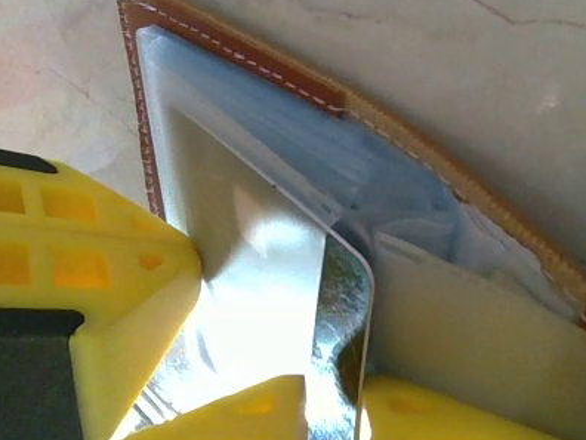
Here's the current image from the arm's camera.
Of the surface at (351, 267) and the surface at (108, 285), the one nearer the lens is the surface at (351, 267).
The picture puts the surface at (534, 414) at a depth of 7.2 centimeters.
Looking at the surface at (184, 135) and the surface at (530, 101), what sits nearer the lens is the surface at (530, 101).
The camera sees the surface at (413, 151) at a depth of 7.8 centimeters.
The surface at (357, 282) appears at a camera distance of 8.2 centimeters.
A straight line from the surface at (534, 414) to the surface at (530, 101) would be 3.8 centimeters long.
